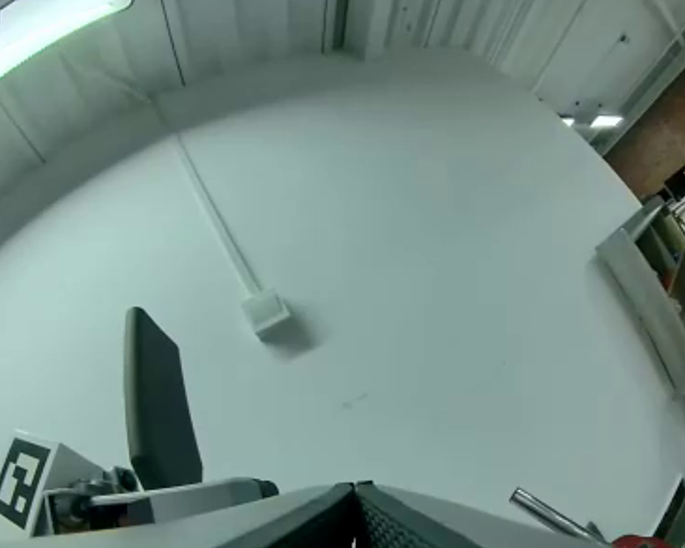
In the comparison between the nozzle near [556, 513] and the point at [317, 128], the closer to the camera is the nozzle near [556, 513].
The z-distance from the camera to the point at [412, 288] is 70.8 cm.
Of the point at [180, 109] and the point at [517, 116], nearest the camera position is the point at [180, 109].
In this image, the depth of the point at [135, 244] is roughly 74.1 cm.
